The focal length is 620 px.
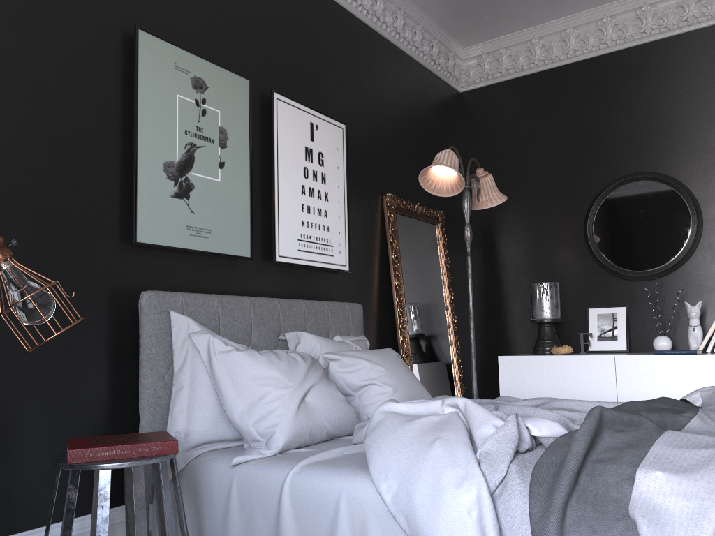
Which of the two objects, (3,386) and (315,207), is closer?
(3,386)

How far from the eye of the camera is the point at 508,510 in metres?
1.77

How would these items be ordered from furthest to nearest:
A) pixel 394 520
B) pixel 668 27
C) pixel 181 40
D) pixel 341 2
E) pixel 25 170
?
1. pixel 668 27
2. pixel 341 2
3. pixel 181 40
4. pixel 25 170
5. pixel 394 520

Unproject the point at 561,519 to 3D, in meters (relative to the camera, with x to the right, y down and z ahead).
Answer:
(0.53, 0.62, 1.62)

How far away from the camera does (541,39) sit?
5.76 metres

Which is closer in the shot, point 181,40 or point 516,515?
point 516,515

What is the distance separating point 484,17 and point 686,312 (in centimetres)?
308

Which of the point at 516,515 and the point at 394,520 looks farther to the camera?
the point at 394,520

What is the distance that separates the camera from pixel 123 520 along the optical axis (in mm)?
2775

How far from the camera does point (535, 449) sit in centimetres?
215

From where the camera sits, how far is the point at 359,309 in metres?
4.22

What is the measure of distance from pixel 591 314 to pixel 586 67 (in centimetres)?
223

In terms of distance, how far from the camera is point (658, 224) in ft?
16.9

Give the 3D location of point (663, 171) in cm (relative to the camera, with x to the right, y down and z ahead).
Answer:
(256, -91, 517)

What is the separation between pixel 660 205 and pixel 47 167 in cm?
458

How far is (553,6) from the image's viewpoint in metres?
5.41

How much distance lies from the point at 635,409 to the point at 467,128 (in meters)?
4.18

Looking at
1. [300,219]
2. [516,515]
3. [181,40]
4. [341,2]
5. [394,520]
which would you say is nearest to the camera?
[516,515]

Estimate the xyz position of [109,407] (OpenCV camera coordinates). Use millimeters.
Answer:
(-1117, 571, 2786)

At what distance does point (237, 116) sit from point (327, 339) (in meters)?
1.38

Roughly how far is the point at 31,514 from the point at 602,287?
4.58 meters

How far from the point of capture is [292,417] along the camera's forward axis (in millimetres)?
2612

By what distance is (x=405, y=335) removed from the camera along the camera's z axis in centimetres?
473
